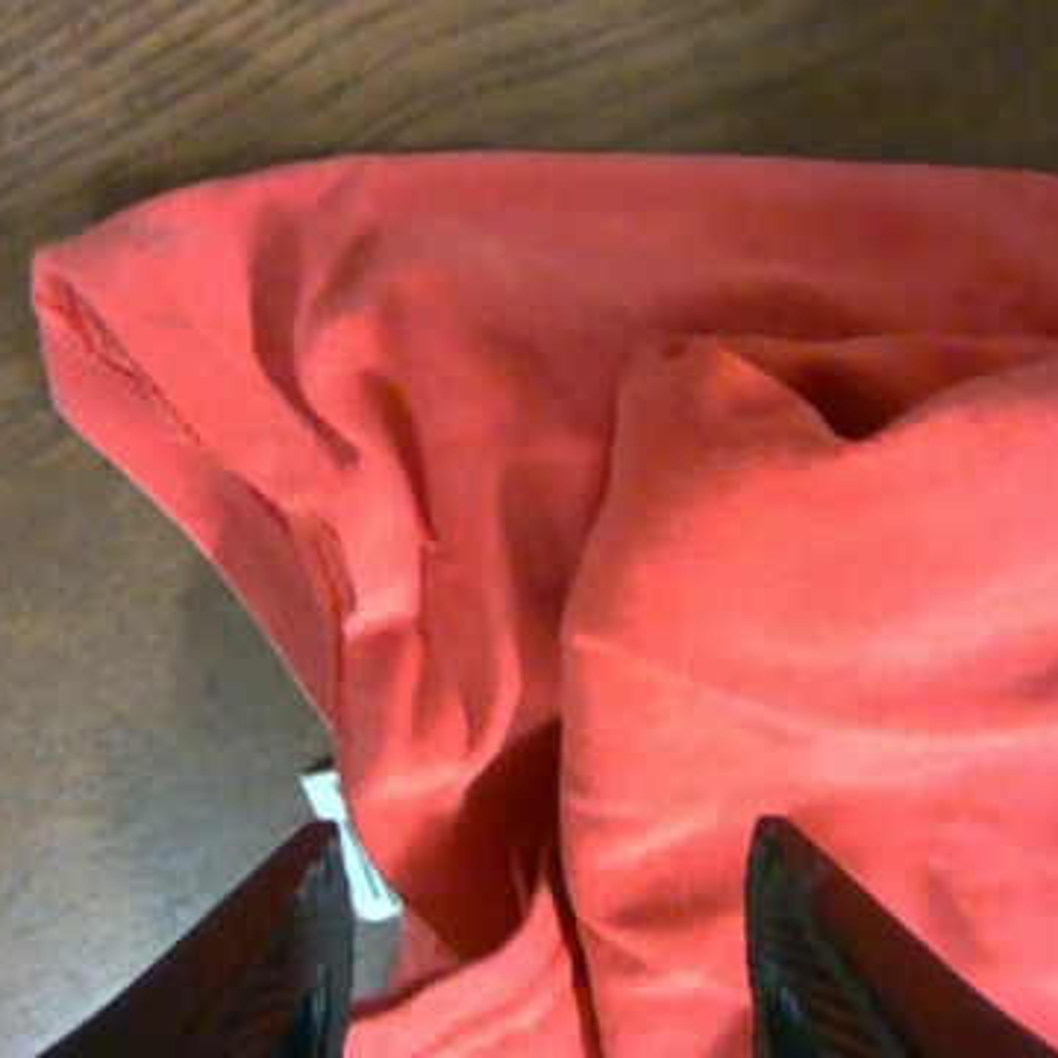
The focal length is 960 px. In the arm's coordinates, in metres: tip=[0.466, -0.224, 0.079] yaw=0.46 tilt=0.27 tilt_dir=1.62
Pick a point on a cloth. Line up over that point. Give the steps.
Cloth: at (883, 501)
Going straight down, the gripper lands at: (515, 695)
Error right in the picture ≈ 0.040 m
Error up in the picture ≈ 0.034 m
Picture right, in the arm's axes = (cos(yaw), sin(yaw)) = (cos(0.46), sin(0.46)) = (0.896, 0.444)
Picture up, in the arm's axes = (-sin(yaw), cos(yaw)) = (-0.444, 0.896)
Move = error right × picture right + error up × picture up = 0.040 × (0.896, 0.444) + 0.034 × (-0.444, 0.896) = (0.021, 0.048) m
Goal = tip + move = (0.466, -0.224) + (0.021, 0.048) = (0.487, -0.176) m
Length of the move = √(0.021² + 0.048²) = 0.052 m
Already lined up (within 0.02 m)? 0.052 ≥ 0.02, so no
